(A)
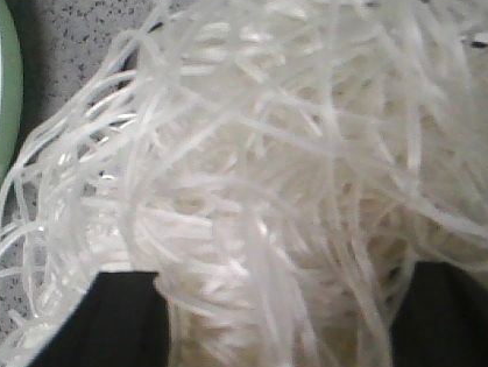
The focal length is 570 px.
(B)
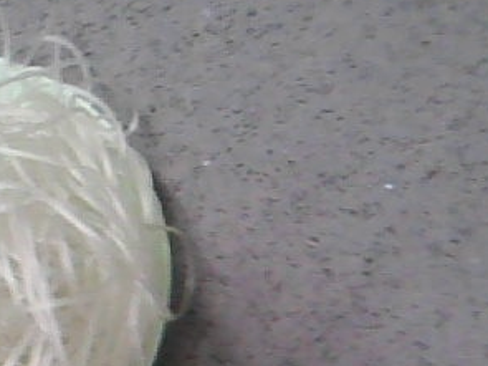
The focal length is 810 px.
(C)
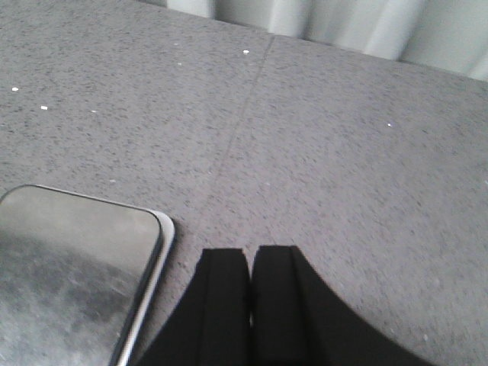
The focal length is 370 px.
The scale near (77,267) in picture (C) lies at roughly 11.2 in from the camera.
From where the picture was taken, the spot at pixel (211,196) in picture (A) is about 4.6 in away.
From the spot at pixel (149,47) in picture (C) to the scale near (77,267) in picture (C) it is 11.6 in.
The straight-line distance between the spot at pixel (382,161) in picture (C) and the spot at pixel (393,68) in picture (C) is 5.9 in.
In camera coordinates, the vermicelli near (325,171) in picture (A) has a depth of 4.6 in.
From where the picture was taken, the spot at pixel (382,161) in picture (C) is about 15.8 in away.
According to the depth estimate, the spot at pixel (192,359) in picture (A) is 4.4 in from the camera.
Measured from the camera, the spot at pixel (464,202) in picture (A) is 4.6 in away.
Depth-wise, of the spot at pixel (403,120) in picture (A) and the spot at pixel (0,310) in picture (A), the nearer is the spot at pixel (403,120) in picture (A).
